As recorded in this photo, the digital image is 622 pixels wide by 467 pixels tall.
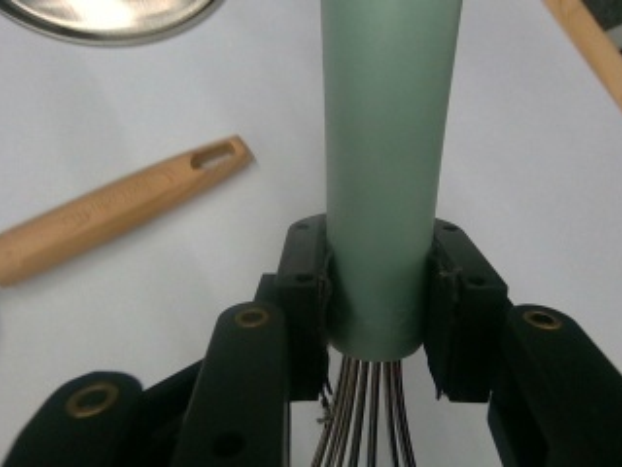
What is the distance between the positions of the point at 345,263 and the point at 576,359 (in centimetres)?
4.3

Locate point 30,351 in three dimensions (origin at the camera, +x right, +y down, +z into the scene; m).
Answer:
(-0.118, 0.050, 0.182)

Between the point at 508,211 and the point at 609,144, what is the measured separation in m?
0.10

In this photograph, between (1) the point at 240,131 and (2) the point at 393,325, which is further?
(1) the point at 240,131

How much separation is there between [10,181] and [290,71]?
0.490 ft

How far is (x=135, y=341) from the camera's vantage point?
0.625 feet

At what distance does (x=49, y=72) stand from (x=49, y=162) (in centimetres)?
4.8

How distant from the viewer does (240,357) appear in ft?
0.20

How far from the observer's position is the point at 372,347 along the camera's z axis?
0.09m

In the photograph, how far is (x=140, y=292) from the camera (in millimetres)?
196

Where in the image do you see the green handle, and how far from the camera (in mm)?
(389, 176), 76 mm

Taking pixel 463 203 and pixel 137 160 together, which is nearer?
pixel 137 160

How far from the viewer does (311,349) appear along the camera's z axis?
7.8cm

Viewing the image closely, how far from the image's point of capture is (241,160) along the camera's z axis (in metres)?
0.21

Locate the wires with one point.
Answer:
(366, 409)

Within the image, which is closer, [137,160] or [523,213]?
[137,160]

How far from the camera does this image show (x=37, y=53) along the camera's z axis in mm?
216

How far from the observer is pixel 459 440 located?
20.5 cm

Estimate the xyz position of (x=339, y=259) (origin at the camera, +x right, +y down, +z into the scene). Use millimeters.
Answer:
(6, 5, 88)
